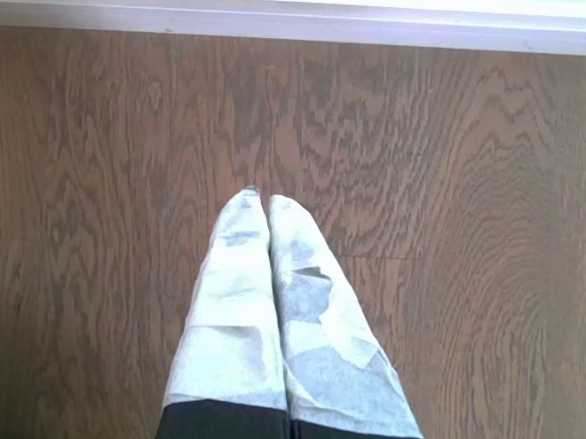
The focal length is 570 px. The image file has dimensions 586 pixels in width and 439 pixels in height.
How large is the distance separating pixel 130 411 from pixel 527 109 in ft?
1.650

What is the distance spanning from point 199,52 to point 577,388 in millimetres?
510

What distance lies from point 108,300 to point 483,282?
37.7 centimetres

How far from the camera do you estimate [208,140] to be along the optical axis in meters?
0.576

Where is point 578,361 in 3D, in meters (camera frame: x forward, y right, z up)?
(0.614, 0.284, -0.144)

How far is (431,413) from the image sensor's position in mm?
593

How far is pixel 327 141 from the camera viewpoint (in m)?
0.590

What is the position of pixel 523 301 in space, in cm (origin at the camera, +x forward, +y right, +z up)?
(60.9, 22.8, -8.4)

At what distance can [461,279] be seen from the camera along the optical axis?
60.1 cm

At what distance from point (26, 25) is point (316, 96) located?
0.304 meters

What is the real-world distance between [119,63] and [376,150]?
27.4cm

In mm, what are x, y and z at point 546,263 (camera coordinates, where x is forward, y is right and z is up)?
(613, 251, -45)

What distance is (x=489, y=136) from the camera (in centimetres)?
61.0

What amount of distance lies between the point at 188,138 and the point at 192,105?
34 millimetres

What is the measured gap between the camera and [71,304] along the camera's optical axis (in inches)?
21.68

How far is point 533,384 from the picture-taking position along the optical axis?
1.992ft

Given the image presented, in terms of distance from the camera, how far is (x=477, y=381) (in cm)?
60.0

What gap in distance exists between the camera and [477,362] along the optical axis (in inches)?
23.64
